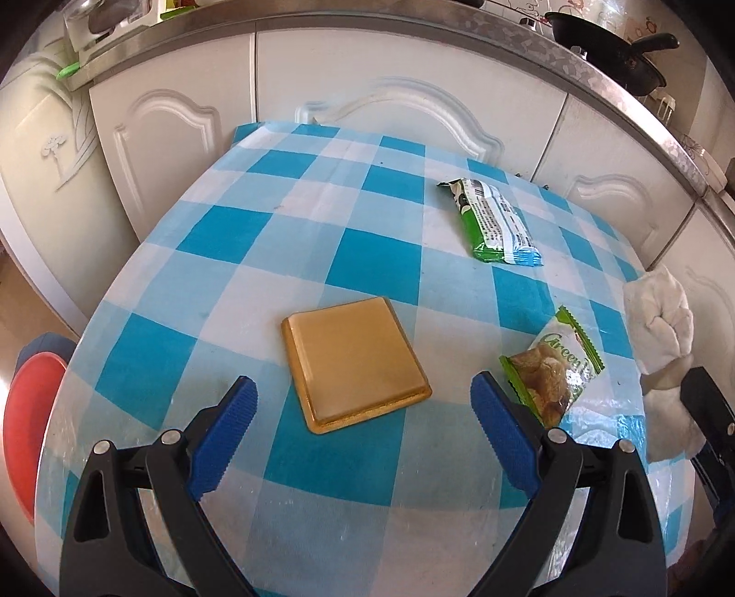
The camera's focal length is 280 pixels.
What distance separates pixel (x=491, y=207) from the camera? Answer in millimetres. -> 222
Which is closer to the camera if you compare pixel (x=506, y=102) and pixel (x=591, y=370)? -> pixel (x=591, y=370)
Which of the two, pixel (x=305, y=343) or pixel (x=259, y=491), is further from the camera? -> pixel (x=305, y=343)
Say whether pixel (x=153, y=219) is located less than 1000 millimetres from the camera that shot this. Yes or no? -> yes
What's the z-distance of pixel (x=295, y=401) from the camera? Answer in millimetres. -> 123
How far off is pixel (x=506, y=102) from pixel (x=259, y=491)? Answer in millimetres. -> 435
